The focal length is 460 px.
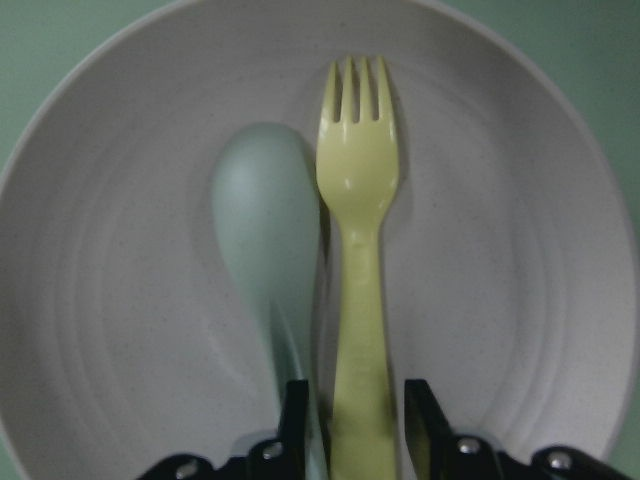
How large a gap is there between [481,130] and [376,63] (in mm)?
42

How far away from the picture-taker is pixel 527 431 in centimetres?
16.0

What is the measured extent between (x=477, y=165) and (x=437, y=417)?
8.4 cm

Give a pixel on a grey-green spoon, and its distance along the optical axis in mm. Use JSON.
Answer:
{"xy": [265, 230], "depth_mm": 150}

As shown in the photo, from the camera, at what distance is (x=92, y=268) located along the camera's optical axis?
6.25 inches

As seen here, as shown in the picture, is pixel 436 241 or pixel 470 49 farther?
pixel 436 241

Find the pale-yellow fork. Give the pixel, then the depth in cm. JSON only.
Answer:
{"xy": [358, 200], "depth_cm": 15.2}

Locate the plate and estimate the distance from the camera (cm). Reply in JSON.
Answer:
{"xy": [520, 250], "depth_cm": 16.0}

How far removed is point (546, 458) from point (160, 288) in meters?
0.126

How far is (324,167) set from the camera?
0.500 feet

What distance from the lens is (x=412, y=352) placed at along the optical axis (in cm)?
16.3

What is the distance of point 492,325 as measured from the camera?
0.162 m

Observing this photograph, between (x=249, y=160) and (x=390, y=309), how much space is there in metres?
0.070

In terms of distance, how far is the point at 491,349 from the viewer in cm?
16.2

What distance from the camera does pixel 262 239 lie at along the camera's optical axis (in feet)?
0.493

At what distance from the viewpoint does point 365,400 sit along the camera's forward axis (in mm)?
152

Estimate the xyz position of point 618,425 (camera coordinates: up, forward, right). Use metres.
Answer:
(-0.057, 0.143, 0.092)

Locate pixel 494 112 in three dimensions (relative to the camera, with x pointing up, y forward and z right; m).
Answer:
(0.043, 0.153, 0.057)
